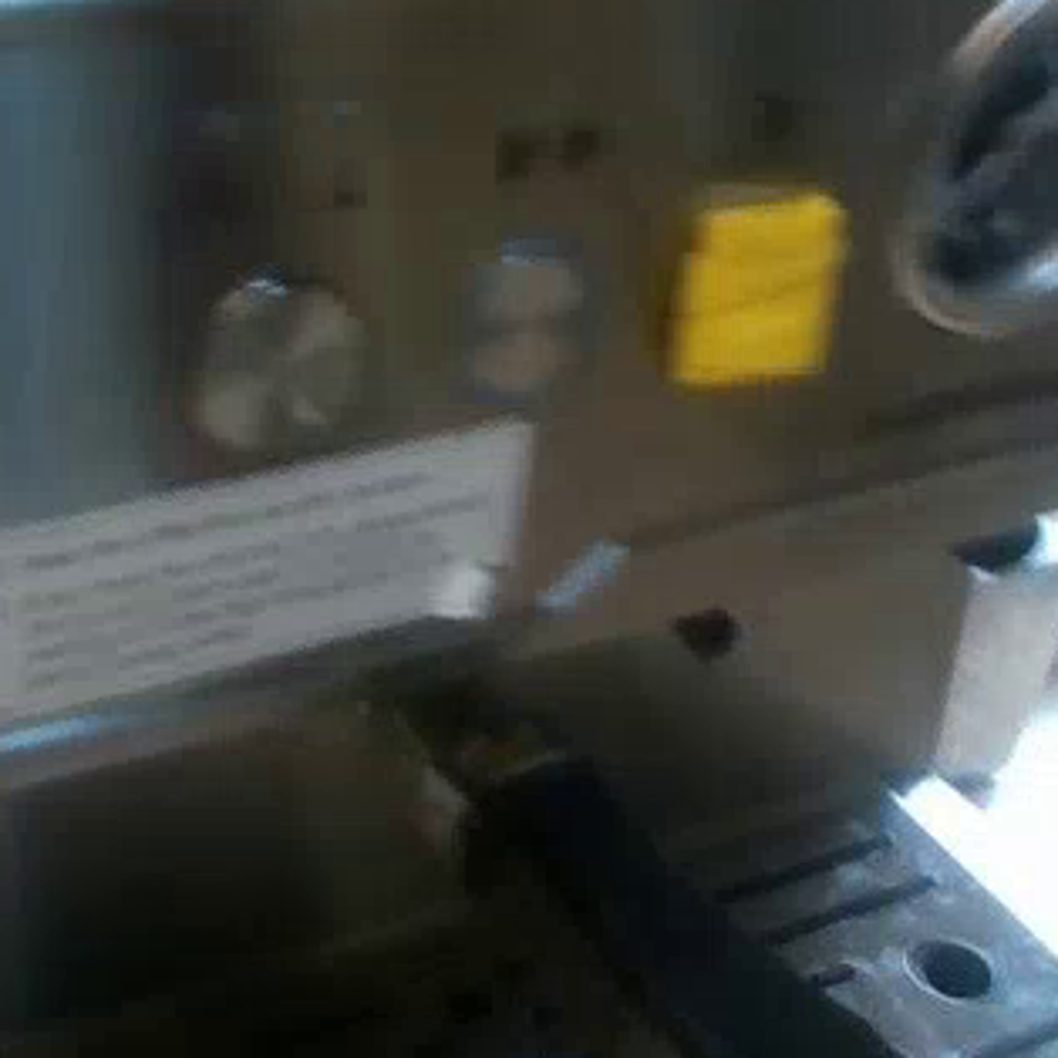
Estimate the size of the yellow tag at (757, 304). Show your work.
Physical size ≈ 2.3 cm
Endpoints: (751, 387), (766, 185)
Apparent size = sqrt((766 - 751)^2 + (387 - 185)^2) = 203 px
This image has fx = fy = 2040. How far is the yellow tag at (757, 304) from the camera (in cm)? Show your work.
Depth = focal length * physical size / apparent size = 2040 * 2.3 / 203 = 23.1 cm
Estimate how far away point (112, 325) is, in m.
0.19
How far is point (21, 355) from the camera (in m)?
0.19
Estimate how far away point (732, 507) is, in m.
0.25
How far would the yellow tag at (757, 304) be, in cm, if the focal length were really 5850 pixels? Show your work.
Depth = focal length * physical size / apparent size = 5850 * 2.3 / 203 = 66.3 cm
